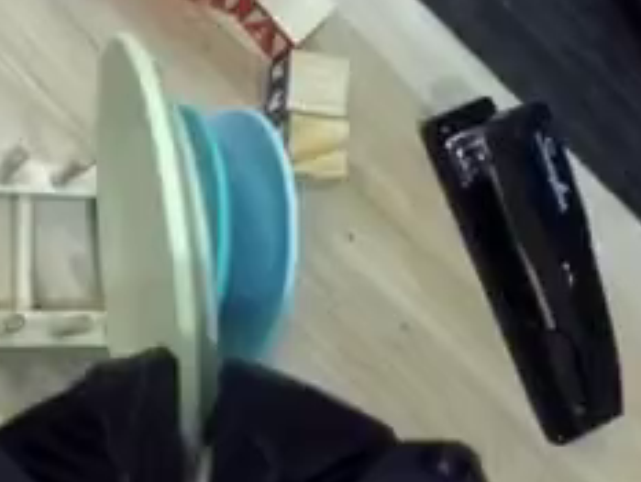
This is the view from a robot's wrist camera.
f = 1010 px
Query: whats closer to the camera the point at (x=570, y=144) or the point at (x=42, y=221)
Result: The point at (x=42, y=221)
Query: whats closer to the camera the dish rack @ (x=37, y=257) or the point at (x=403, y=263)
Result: The dish rack @ (x=37, y=257)
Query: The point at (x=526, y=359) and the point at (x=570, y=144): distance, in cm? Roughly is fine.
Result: 116 centimeters
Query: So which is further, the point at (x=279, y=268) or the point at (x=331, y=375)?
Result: The point at (x=331, y=375)
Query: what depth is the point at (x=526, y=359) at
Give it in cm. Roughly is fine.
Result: 54 centimeters
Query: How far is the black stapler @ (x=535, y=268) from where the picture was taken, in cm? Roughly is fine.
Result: 51 centimeters
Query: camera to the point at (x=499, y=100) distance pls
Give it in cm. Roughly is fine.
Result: 56 centimeters
